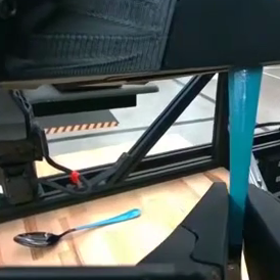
- farther from viewpoint point (178,103) vs point (215,46): Point (178,103)
- farther from viewpoint point (19,236) vs the teal-handled spoon seen at (239,73): Point (19,236)
- farther from viewpoint point (102,162) vs point (33,175): Point (102,162)
- farther from viewpoint point (197,40) vs point (108,210): Point (108,210)
- distance from the teal-handled spoon seen at (239,73) to point (102,162): 56.7 centimetres
- point-to-point distance point (108,210)–point (178,103): 20.3 centimetres
- distance between point (215,46) and point (197,40): 0.4 centimetres
- real distance point (19,236) to point (33,175): 9.1 centimetres
